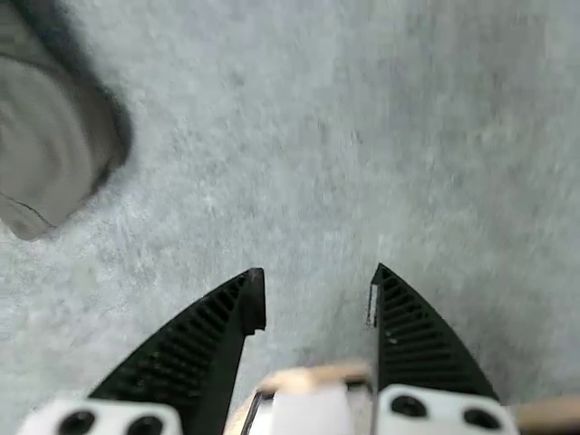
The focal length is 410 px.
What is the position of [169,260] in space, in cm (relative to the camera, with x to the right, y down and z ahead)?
(-6.6, 2.9, 25.1)

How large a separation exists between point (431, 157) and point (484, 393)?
0.559ft

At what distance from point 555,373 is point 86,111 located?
0.302 metres

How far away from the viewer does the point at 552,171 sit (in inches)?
8.95

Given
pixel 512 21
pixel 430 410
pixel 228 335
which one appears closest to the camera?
pixel 430 410

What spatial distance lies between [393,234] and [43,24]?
0.772ft

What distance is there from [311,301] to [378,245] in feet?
0.171

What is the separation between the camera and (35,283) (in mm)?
262

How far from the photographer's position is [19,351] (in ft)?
0.904

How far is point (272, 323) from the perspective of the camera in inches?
9.94

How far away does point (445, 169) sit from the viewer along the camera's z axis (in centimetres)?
23.0

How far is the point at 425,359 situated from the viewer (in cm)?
8.9

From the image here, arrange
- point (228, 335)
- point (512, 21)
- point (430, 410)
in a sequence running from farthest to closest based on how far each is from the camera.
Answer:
point (512, 21) → point (228, 335) → point (430, 410)

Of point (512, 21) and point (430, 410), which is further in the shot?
point (512, 21)

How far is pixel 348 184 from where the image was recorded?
236mm

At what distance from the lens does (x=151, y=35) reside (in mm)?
234

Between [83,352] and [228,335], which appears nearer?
[228,335]

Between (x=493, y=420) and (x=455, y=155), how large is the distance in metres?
0.182

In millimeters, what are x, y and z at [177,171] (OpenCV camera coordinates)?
(-60, -25, 245)

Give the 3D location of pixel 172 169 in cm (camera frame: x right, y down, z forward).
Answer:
(-6.3, -2.6, 24.5)

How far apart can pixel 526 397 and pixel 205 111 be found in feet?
0.817

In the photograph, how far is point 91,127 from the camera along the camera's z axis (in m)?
0.225
